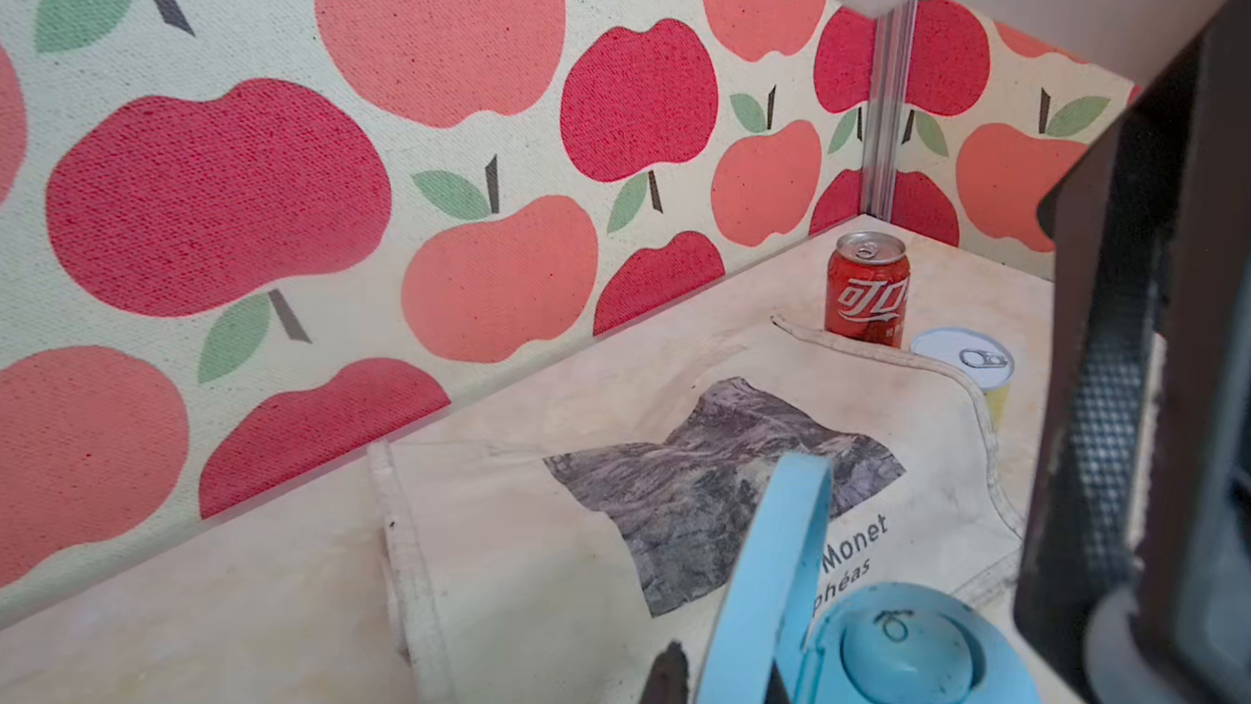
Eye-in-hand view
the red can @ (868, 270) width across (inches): 2.4
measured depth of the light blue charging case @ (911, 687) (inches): 3.8
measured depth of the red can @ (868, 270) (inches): 19.3
